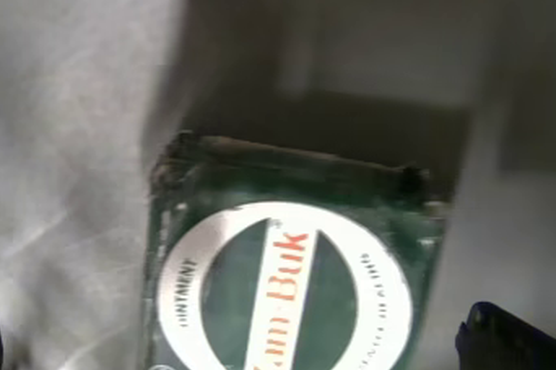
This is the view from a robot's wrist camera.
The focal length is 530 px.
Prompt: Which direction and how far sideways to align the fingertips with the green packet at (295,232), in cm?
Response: right 1.5 centimetres

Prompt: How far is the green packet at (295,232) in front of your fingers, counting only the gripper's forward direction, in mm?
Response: 15 millimetres

